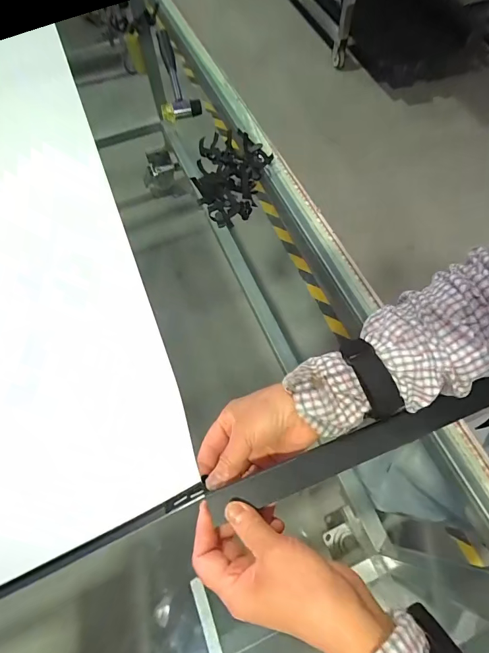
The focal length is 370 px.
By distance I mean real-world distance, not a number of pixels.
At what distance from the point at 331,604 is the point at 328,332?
1033 mm

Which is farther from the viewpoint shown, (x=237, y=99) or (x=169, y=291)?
(x=169, y=291)

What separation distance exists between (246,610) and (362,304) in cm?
33.2

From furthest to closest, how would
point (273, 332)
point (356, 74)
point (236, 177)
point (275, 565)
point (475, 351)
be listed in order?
point (356, 74), point (273, 332), point (236, 177), point (475, 351), point (275, 565)

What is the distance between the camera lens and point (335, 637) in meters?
0.212

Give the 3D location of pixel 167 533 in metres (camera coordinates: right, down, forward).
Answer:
(-0.232, 0.622, 1.120)

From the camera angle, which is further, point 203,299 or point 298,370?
point 203,299

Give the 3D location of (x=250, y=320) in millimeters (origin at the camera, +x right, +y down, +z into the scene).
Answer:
(21, -24, 1407)

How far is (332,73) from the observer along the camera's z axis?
1.912 metres

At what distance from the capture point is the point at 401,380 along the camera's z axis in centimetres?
29.8

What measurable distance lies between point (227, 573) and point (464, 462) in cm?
26.1

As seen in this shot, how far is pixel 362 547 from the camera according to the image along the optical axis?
2.918 feet

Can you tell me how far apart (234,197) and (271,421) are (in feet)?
1.086

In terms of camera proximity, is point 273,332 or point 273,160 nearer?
point 273,160

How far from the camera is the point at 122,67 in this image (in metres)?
1.916

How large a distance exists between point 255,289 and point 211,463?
2.469 feet

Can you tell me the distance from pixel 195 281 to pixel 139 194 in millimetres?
550

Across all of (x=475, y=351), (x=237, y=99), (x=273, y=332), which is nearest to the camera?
(x=475, y=351)

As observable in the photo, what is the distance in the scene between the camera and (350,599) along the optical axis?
22.4 centimetres

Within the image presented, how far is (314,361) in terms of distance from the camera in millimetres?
332

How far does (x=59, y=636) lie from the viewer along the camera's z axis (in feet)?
3.172

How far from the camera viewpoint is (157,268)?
1344 millimetres

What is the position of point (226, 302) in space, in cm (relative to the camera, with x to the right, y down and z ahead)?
(-6.7, -8.9, 137.5)
